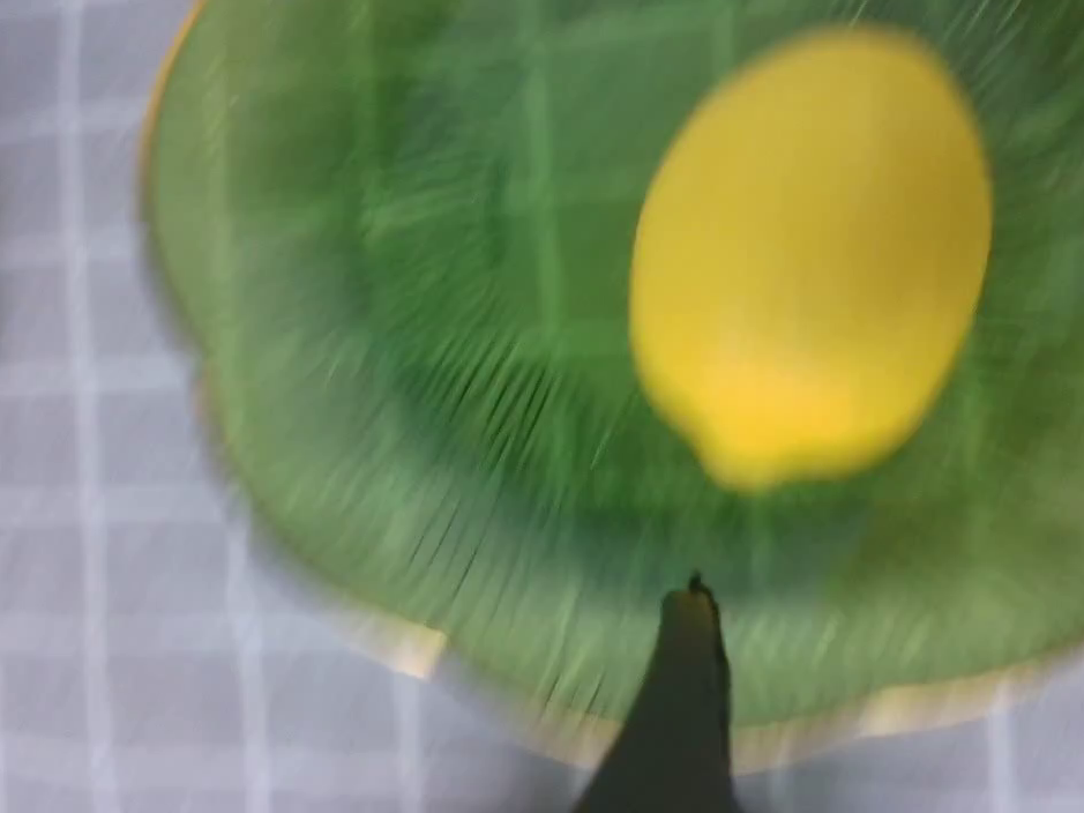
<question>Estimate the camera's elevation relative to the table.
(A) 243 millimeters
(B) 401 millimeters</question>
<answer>(A)</answer>
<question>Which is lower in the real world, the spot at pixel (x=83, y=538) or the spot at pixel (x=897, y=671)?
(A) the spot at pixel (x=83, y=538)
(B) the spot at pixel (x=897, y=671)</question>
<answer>(A)</answer>
